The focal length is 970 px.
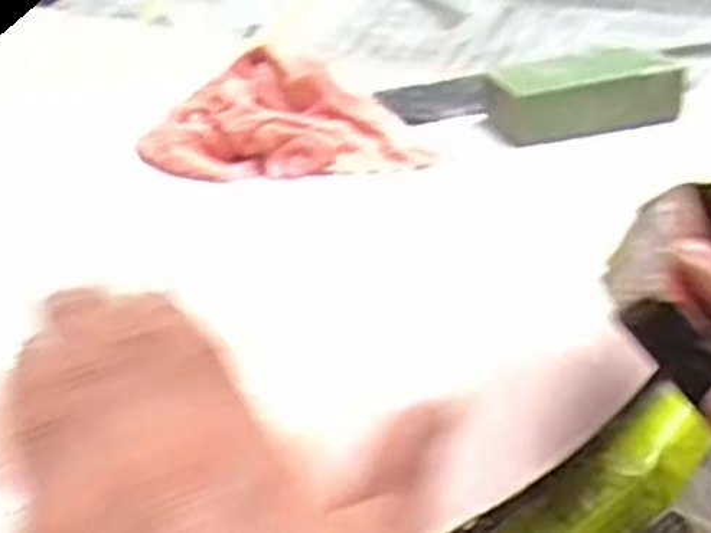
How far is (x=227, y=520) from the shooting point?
0.837 feet

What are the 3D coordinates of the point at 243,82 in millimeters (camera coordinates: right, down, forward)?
(-62, -102, 536)

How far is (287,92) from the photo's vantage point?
1.699 feet

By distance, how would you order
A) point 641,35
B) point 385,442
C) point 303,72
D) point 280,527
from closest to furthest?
point 280,527, point 385,442, point 303,72, point 641,35

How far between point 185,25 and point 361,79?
0.28 meters

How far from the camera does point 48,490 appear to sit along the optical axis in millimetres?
261

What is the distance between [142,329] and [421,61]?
525mm

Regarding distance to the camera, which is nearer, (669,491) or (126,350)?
(126,350)

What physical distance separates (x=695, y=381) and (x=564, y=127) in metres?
0.24

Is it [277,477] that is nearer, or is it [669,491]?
[277,477]

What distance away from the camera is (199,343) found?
30.0 cm

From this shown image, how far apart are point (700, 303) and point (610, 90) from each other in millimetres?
236

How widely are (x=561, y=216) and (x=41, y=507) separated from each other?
0.35 meters

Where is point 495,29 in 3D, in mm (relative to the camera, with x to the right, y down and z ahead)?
(108, -184, 746)

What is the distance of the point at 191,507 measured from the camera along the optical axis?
255mm

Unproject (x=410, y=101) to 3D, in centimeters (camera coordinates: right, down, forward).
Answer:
(3.2, -9.8, 57.2)

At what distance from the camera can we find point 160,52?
0.97 meters

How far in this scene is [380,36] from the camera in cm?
82.3

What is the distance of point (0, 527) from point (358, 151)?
274 mm

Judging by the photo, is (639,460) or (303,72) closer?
(639,460)

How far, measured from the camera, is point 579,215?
0.55 meters

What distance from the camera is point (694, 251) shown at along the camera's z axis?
0.29 m

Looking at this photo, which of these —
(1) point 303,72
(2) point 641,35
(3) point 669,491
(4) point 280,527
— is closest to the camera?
(4) point 280,527
